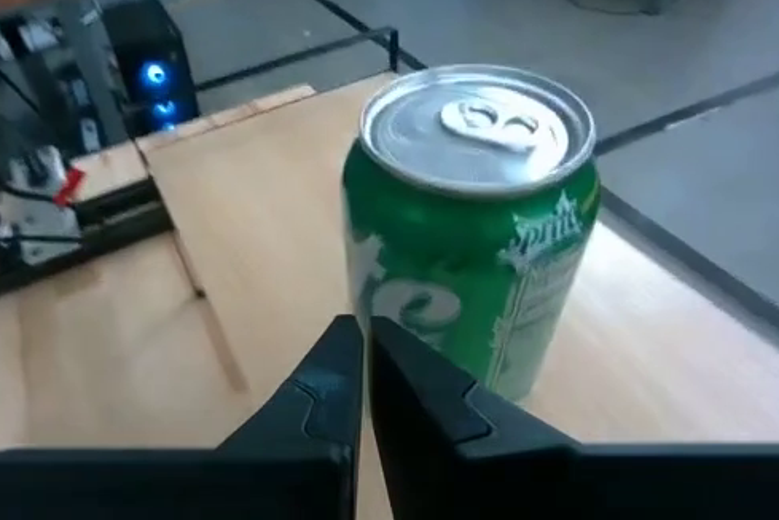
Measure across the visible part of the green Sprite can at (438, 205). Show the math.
True span: about 5.9 cm
Edges: (344, 170), (580, 258)
Apparent span = sqrt((580 - 344)^2 + (258 - 170)^2) = 252 px
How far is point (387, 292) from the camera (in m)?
0.13
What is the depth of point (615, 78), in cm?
216.9
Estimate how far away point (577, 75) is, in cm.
221.9
